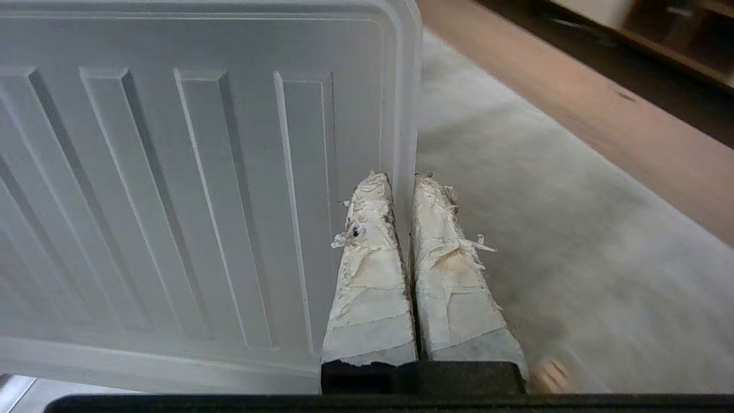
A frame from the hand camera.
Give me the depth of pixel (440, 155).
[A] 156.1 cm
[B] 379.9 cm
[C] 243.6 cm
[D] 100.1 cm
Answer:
D
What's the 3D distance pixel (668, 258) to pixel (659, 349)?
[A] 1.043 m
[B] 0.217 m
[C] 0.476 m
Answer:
B
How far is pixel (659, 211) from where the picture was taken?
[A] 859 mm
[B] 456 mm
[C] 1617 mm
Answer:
A
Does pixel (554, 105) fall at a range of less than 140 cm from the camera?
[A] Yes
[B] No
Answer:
A
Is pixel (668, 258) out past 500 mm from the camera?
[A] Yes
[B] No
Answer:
A
